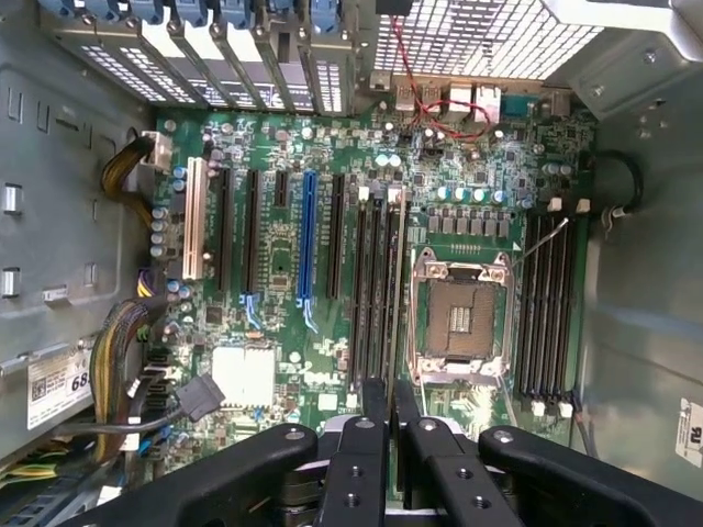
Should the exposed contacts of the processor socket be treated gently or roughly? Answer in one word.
Gently
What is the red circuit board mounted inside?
The circuit board is green, not red, and it is mounted inside a metal computer case.
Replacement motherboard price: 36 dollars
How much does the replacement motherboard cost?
The replacement motherboard costs 36 dollars.
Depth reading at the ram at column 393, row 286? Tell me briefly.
Depth: 31.6 centimeters.
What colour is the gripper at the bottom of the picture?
The gripper is mostly black.
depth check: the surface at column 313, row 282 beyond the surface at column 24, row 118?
yes
